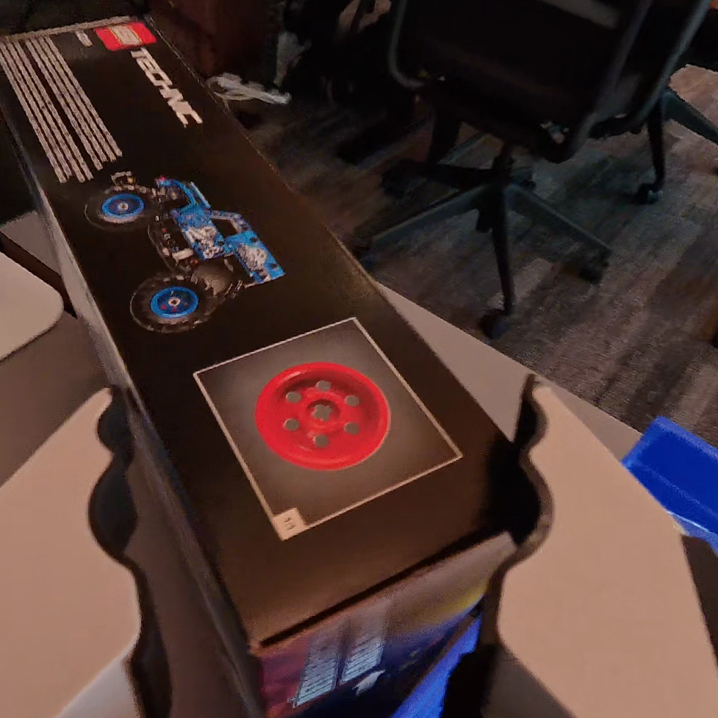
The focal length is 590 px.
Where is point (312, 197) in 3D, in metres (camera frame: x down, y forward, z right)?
(-0.457, 1.837, -0.152)

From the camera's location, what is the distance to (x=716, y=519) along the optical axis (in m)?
0.265

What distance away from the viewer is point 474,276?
5.455 ft

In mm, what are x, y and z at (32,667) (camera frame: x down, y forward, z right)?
(35, 61, -38)

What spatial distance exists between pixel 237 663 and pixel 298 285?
3.79 inches

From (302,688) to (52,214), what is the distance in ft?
0.479

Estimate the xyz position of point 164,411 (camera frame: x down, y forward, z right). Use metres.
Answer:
(0.013, 0.129, -0.044)

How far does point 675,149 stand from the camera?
2.266m

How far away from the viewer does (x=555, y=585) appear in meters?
0.078

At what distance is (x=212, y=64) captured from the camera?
2.226 m

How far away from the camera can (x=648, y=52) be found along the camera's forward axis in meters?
1.227

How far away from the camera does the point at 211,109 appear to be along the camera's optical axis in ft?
0.700

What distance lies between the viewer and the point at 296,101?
7.344 ft

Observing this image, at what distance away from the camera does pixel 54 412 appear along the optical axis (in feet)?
1.152
